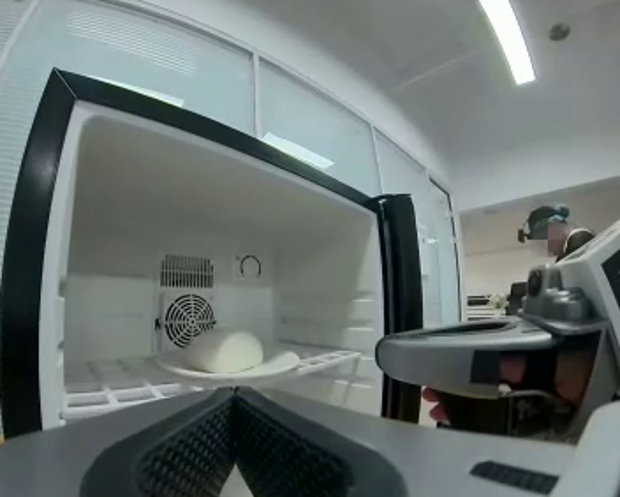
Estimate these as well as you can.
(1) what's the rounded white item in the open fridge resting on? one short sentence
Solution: It's resting on a white plate.
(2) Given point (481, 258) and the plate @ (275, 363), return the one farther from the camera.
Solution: point (481, 258)
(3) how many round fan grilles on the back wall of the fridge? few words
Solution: just one
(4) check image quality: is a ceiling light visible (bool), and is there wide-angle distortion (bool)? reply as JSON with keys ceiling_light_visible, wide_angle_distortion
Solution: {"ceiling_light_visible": true, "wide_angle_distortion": true}
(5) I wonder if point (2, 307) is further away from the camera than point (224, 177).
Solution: no
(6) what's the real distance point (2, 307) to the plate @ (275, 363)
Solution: roughly 241 millimetres
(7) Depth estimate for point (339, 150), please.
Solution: roughly 1650 millimetres
